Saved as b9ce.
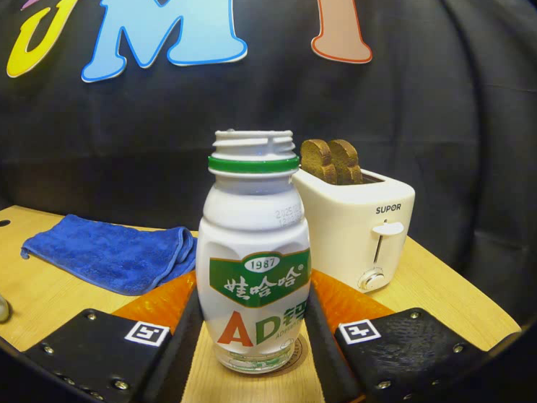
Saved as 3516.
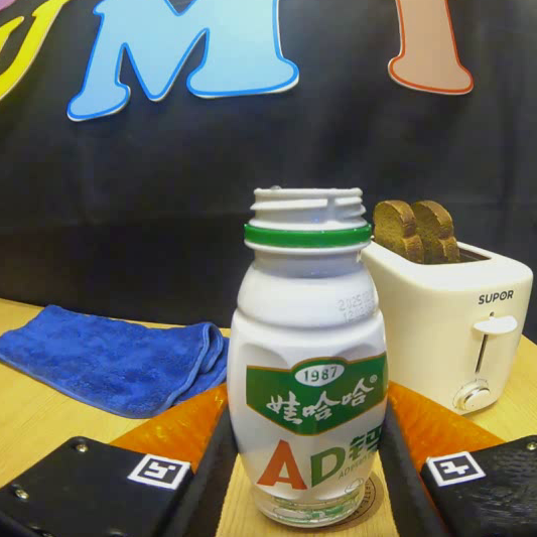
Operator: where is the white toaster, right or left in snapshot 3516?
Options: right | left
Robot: right
